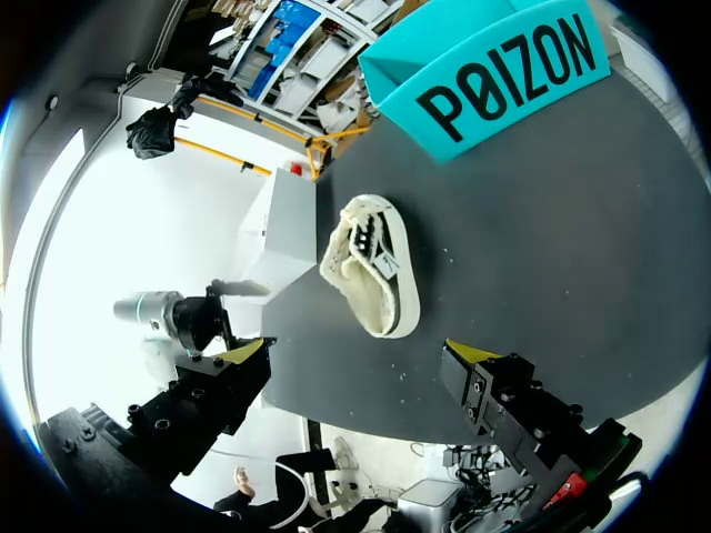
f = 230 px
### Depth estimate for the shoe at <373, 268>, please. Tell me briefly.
Roughly 30.0 cm.

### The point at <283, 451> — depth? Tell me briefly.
It's about 127.6 cm away.

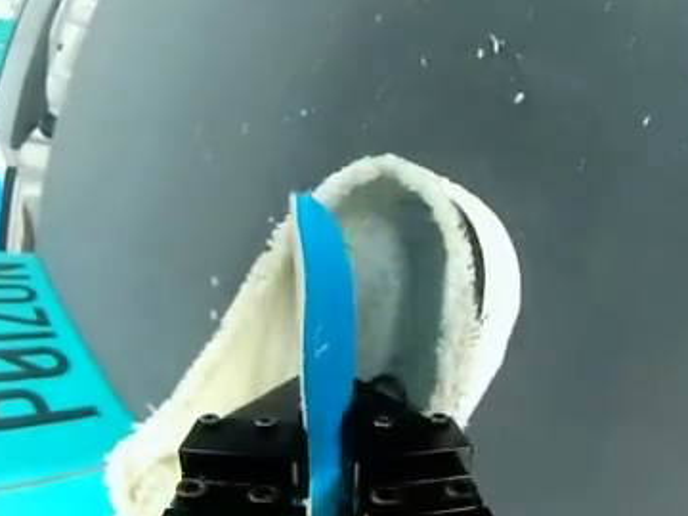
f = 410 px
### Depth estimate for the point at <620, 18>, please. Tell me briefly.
Roughly 10.6 cm.

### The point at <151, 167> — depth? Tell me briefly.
It's about 26.5 cm away.

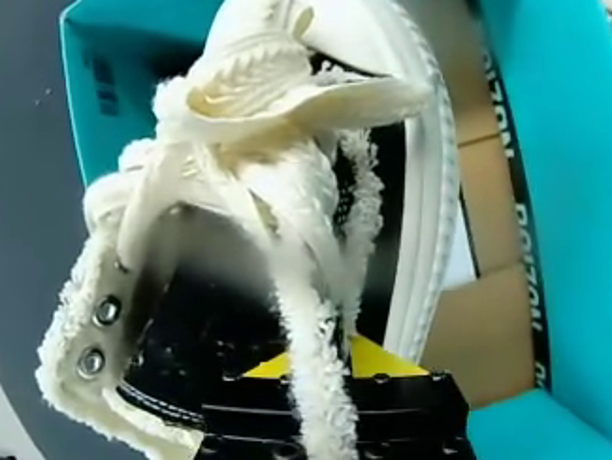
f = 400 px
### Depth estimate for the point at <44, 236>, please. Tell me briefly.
Roughly 36.0 cm.

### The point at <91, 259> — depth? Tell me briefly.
It's about 9.6 cm away.

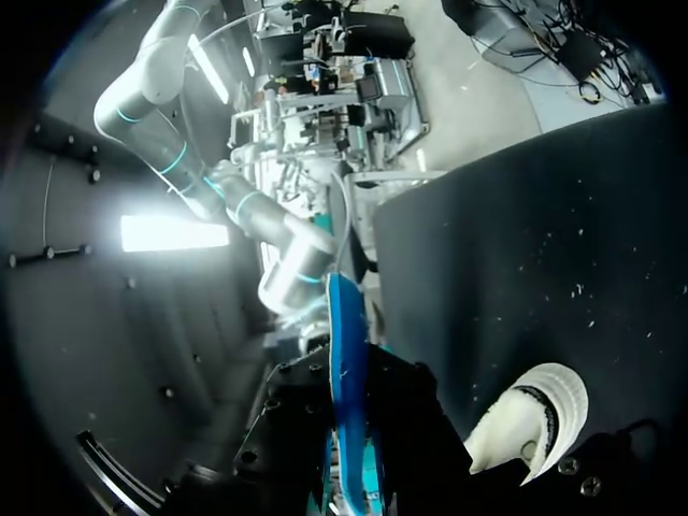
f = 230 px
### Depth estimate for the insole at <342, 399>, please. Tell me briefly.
Roughly 7.2 cm.

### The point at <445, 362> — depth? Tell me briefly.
It's about 29.5 cm away.

